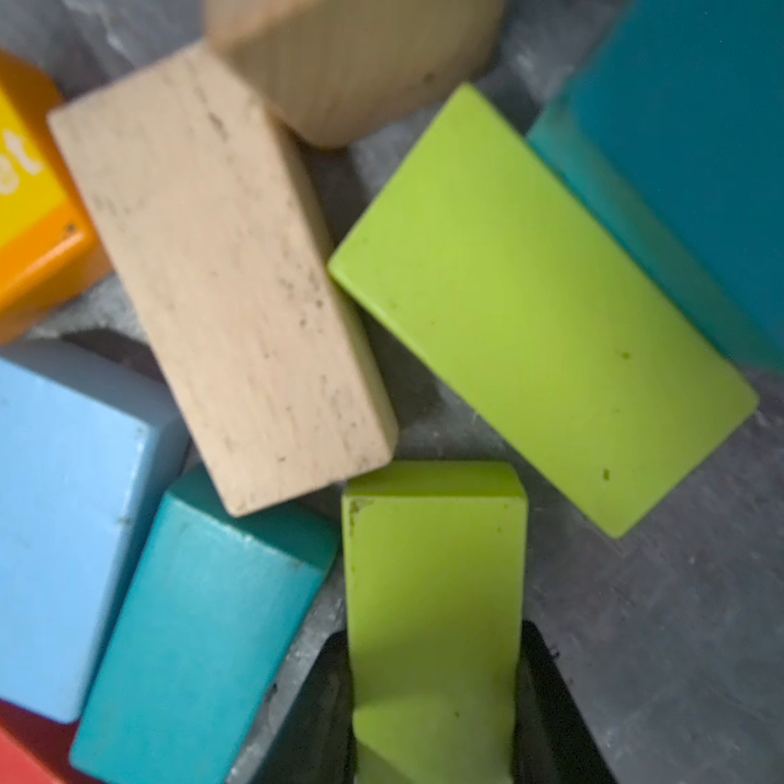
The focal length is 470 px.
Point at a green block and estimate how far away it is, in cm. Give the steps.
Position in the image: (475, 257)
Edges: (396, 174), (687, 473)
Size in the image = sqrt((687 - 396)^2 + (473 - 174)^2) = 417 px
Physical size: about 5.9 cm
Distance from the camera = focal length * physical size / size in the image = 470 * 5.9 / 417 = 6.6 cm
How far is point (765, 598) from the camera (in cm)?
9.4
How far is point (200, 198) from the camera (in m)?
0.066
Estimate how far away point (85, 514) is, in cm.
7.7
